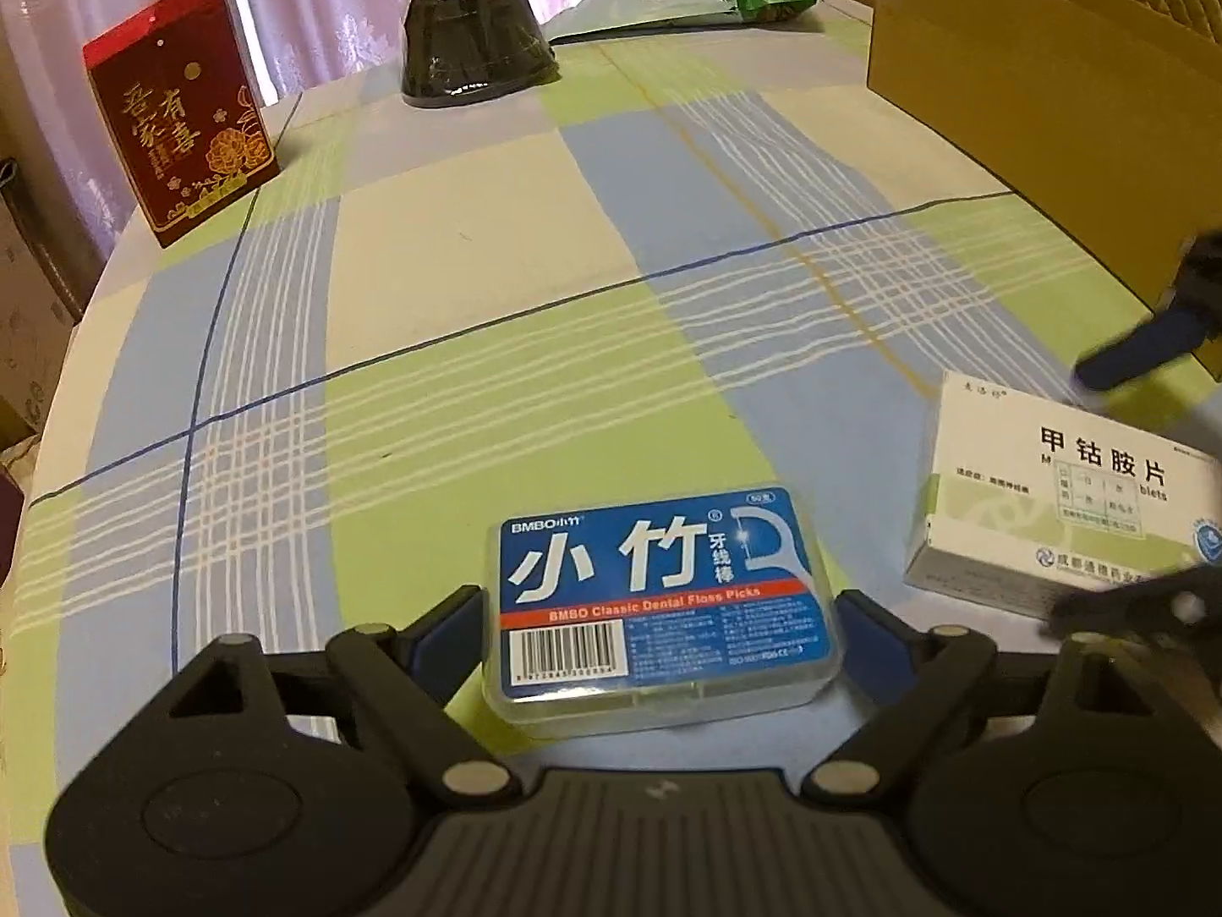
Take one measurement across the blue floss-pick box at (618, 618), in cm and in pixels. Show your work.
True size: about 7.5 cm
Edges: (488, 634), (831, 593)
Size in pixels = sqrt((831 - 488)^2 + (634 - 593)^2) = 345 px
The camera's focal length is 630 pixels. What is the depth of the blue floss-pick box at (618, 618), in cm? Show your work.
Distance from the camera = focal length * true size / size in pixels = 630 * 7.5 / 345 = 13.7 cm
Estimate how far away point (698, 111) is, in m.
0.375
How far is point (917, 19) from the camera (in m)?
0.324
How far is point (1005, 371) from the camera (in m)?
0.227
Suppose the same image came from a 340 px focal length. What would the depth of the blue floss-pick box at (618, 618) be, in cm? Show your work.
Distance from the camera = focal length * true size / size in pixels = 340 * 7.5 / 345 = 7.4 cm
